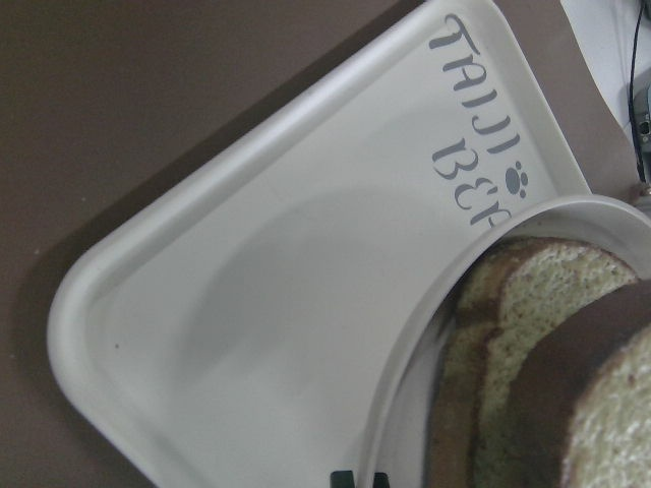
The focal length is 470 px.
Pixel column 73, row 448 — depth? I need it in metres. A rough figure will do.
Around 0.14 m

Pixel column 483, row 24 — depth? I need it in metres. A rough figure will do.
Around 0.25 m

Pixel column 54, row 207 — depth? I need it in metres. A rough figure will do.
Around 0.14 m

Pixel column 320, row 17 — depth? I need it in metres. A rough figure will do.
Around 0.20 m

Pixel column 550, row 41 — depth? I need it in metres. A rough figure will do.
Around 0.29 m

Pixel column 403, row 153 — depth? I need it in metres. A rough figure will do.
Around 0.22 m

